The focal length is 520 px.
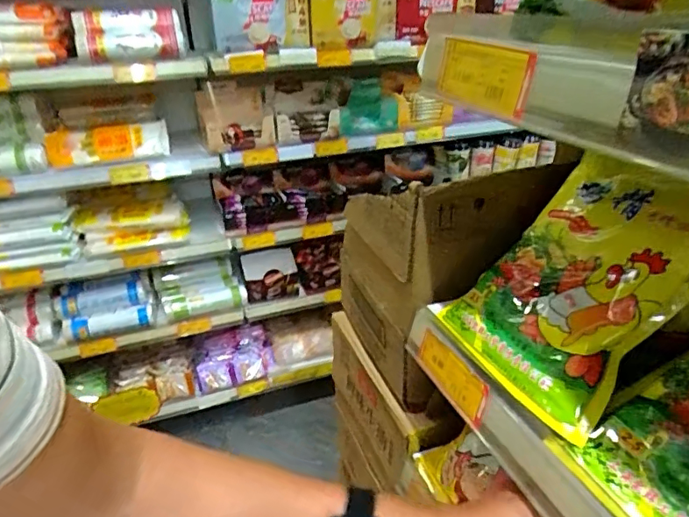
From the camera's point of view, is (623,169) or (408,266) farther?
(408,266)

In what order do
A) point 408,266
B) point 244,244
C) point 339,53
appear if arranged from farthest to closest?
point 244,244, point 339,53, point 408,266

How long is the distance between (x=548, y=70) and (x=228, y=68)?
130.7 centimetres

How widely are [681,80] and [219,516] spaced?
0.350 meters

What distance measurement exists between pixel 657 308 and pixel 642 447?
9.2cm

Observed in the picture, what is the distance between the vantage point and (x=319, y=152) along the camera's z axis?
1.518 m

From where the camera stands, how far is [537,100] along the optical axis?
302 millimetres

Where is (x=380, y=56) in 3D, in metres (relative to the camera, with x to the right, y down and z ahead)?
(0.109, -0.607, 1.548)

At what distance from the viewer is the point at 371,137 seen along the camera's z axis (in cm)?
149.7

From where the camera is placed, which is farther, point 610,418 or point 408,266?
point 408,266

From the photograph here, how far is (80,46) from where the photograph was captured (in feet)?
4.084

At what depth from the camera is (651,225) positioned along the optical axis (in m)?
0.382

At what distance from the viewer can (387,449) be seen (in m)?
0.685

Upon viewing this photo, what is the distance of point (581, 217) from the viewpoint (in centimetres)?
43.0

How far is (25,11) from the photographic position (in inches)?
46.71

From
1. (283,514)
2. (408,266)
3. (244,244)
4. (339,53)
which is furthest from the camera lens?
(244,244)

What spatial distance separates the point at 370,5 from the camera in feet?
4.670

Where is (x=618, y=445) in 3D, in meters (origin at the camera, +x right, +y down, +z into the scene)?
(0.177, 0.121, 0.333)

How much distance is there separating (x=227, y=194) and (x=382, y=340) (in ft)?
3.393

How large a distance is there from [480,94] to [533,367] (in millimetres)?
197

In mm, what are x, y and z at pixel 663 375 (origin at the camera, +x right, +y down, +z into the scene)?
(221, 81, 358)

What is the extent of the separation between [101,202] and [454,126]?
103.3 cm
